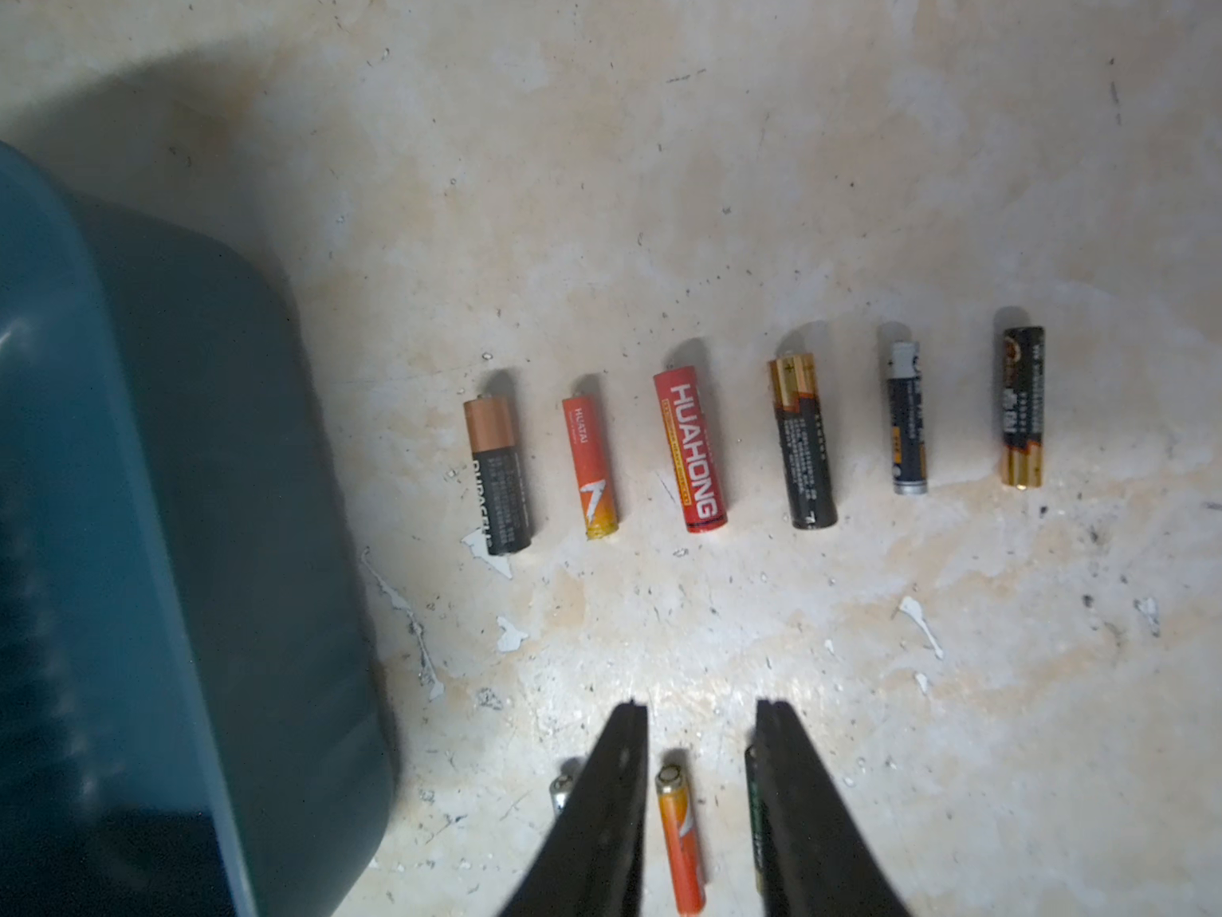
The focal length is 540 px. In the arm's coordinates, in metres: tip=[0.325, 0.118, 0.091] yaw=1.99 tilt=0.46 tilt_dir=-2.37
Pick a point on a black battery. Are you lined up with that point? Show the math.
Black battery: pixel (791, 370)
Going straight down, the gripper lands at: (733, 588)
Error right in the image: about 0.017 m
Error up in the image: about 0.065 m
Image right, in the arm's axes = (cos(yaw), sin(yaw)) = (cos(1.99), sin(1.99)) = (-0.407, 0.913)
Image up, in the arm's axes = (-sin(yaw), cos(yaw)) = (-0.913, -0.407)
Move = error right * image right + error up * image up = 0.017 * (-0.407, 0.913) + 0.065 * (-0.913, -0.407) = (-0.066, -0.011) m
Goal = tip + move = (0.325, 0.118) + (-0.066, -0.011) = (0.259, 0.107) m
Distance to move = sqrt((-0.066)^2 + (-0.011)^2) = 0.067 m
Lined up (within 0.02 m)? 0.067 >= 0.02, so no
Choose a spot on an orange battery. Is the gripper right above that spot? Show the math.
Orange battery: pixel (595, 483)
Going straight down, the gripper lands at: (733, 588)
Error right in the image: about -0.044 m
Error up in the image: about 0.032 m
Image right, in the arm's axes = (cos(yaw), sin(yaw)) = (cos(1.99), sin(1.99)) = (-0.407, 0.913)
Image up, in the arm's axes = (-sin(yaw), cos(yaw)) = (-0.913, -0.407)
Move = error right * image right + error up * image up = -0.044 * (-0.407, 0.913) + 0.032 * (-0.913, -0.407) = (-0.011, -0.053) m
Goal = tip + move = (0.325, 0.118) + (-0.011, -0.053) = (0.314, 0.065) m
Distance to move = sqrt((-0.011)^2 + (-0.053)^2) = 0.054 m
Lined up (within 0.02 m)? 0.054 >= 0.02, so no
